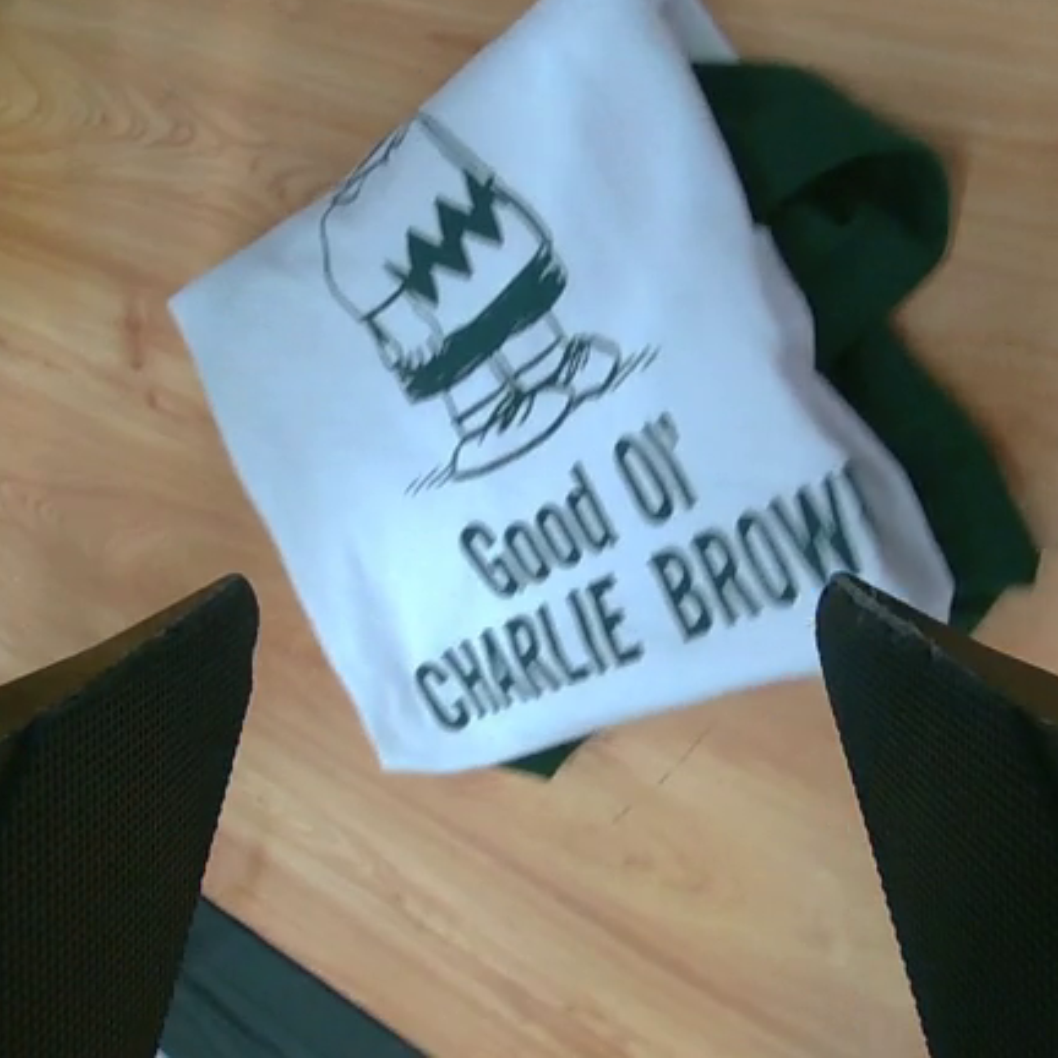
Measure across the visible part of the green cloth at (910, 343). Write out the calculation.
Physical span ≈ 16.7 cm
Edges: (799, 70), (1010, 587)
Span in the image = √((1010 − 799)² + (587 − 70)²) = 558 px
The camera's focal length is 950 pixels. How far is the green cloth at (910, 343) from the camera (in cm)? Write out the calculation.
Distance from the camera = focal length × physical span / span in the image = 950 × 16.7 / 558 = 28.4 cm
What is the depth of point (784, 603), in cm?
28.3
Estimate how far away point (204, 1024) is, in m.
0.521
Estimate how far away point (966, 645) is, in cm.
11.1
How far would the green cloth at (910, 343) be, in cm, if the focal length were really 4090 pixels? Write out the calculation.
Distance from the camera = focal length × physical span / span in the image = 4090 × 16.7 / 558 = 122.4 cm
